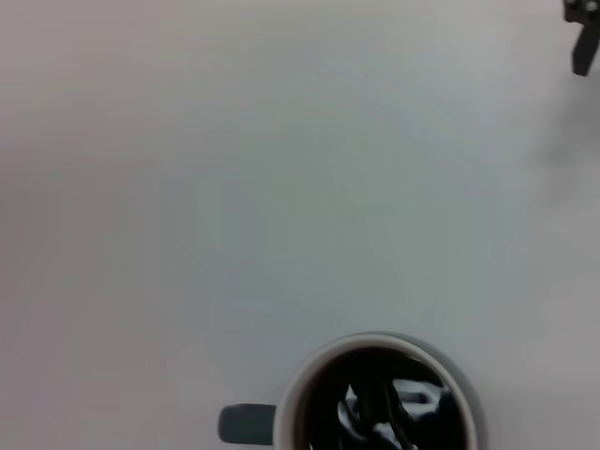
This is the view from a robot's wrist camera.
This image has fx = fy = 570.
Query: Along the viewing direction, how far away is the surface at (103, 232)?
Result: 38.3 centimetres.
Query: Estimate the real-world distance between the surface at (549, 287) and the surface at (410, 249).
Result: 7.5 centimetres.
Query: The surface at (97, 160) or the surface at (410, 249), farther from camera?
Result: The surface at (97, 160).
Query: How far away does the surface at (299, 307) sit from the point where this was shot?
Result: 33.5 centimetres.
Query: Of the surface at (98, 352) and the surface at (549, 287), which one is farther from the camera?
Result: The surface at (98, 352).
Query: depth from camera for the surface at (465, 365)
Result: 30.4 centimetres.
